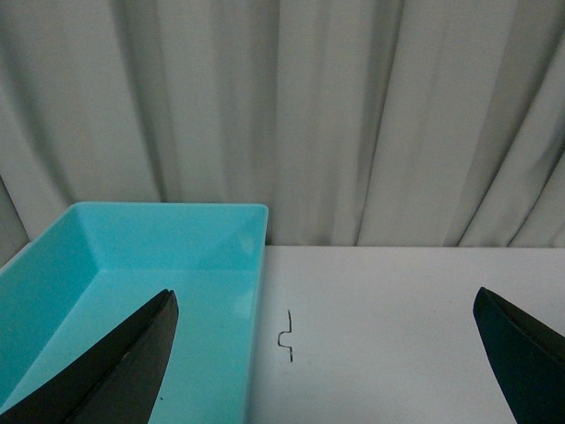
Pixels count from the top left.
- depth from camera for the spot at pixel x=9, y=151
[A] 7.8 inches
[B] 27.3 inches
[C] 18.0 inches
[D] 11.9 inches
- [C] 18.0 inches
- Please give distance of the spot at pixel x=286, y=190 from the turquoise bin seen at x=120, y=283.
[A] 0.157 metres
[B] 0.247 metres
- [B] 0.247 metres
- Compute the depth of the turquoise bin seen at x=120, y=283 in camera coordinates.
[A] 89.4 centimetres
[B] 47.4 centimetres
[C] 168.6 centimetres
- [B] 47.4 centimetres
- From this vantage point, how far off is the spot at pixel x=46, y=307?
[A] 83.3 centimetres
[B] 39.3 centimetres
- [B] 39.3 centimetres
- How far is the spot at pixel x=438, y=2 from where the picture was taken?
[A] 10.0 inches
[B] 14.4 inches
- [B] 14.4 inches
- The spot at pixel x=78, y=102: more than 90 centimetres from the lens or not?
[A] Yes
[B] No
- [B] No
